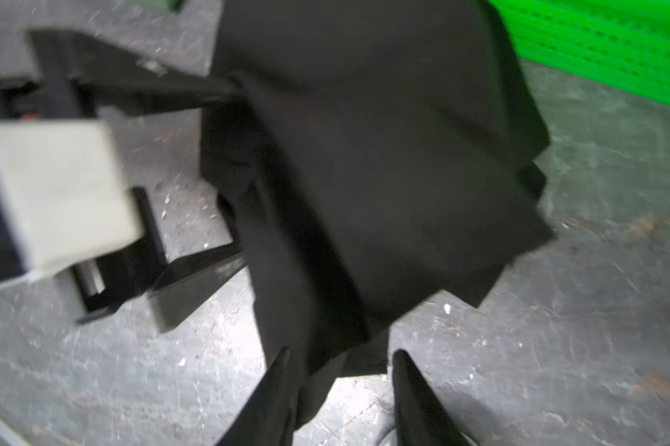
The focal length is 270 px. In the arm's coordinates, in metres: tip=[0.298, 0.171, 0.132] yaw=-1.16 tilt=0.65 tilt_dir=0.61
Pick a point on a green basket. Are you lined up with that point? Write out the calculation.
Green basket: at (639, 31)
Spot straight below the gripper: (370, 305)
Offset right in the image ≈ 0.147 m
Offset up in the image ≈ 0.144 m
Image right, in the arm's axes = (cos(yaw), sin(yaw)) = (cos(-1.16), sin(-1.16)) = (0.399, -0.917)
Image up, in the arm's axes = (-sin(yaw), cos(yaw)) = (0.917, 0.399)
Move = offset right × image right + offset up × image up = 0.147 × (0.399, -0.917) + 0.144 × (0.917, 0.399) = (0.191, -0.077) m
Target = tip + move = (0.298, 0.171) + (0.191, -0.077) = (0.489, 0.094) m
Length of the move = √(0.191² + (-0.077)²) = 0.206 m
Lined up (within 0.02 m)? 0.206 ≥ 0.02, so no
